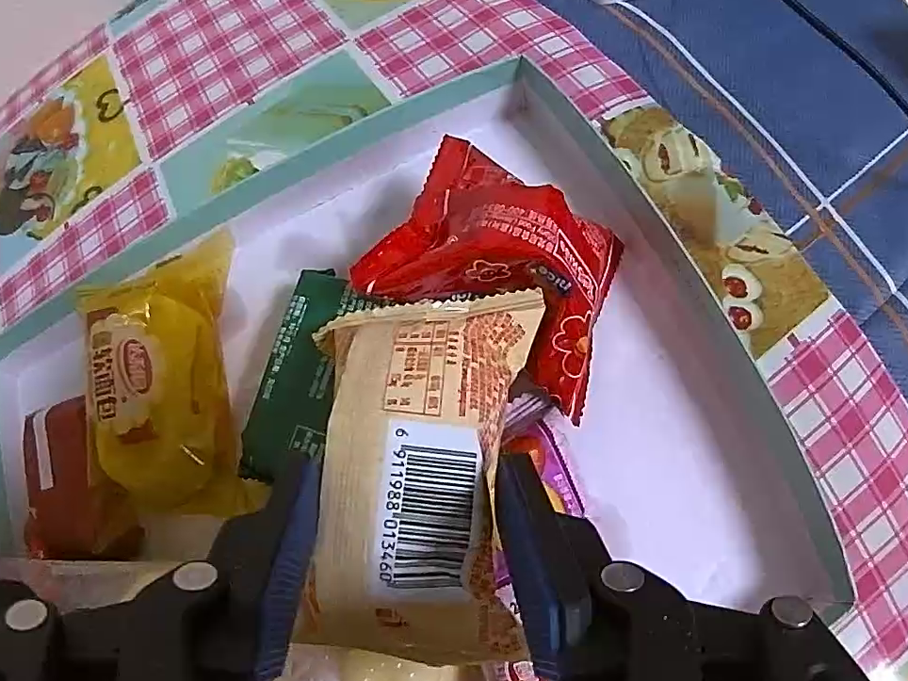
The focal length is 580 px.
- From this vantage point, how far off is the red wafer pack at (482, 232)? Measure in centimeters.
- 15.7 centimeters
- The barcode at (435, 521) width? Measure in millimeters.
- 16 millimeters
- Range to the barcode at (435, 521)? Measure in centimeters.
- 11.7 centimeters
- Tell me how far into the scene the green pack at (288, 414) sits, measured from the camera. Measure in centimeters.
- 18.1 centimeters
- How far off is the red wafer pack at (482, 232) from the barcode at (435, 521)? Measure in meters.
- 0.079 meters
